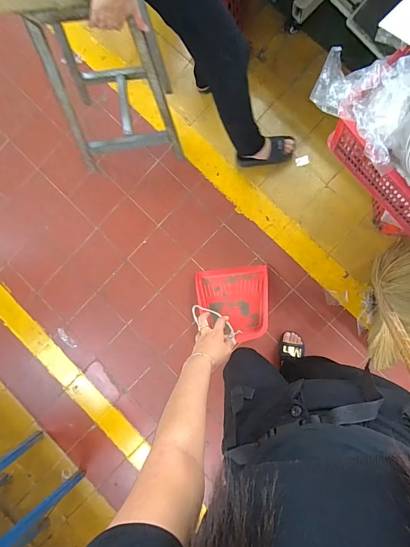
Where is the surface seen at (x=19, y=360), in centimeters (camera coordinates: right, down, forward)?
(-81.0, 39.4, 150.7)

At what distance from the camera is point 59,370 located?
1456 millimetres

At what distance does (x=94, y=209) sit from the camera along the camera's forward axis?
4.951 feet

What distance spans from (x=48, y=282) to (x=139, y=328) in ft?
1.493

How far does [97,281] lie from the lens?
1.467 m

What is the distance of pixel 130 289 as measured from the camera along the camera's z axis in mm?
1445

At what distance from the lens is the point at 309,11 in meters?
1.313

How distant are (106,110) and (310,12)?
91.9 cm

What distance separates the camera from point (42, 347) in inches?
58.79

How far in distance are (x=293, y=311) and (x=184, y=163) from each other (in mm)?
766

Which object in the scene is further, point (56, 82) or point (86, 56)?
point (86, 56)

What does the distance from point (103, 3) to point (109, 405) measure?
4.358ft

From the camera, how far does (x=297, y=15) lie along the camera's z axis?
132.1 centimetres

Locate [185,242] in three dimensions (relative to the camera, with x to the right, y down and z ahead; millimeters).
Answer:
(-74, -124, 1432)

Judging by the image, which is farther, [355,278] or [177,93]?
[177,93]

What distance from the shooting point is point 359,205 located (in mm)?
1276

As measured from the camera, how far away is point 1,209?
1.603 meters

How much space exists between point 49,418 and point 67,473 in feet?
0.791

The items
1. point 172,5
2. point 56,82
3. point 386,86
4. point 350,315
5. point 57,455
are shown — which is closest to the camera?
point 386,86

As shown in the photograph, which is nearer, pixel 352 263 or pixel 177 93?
pixel 352 263

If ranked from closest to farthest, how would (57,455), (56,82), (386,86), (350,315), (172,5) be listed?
(386,86)
(172,5)
(56,82)
(350,315)
(57,455)

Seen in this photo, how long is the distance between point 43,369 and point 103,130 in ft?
3.615

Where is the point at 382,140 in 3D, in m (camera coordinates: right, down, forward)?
(0.385, -0.282, 0.699)
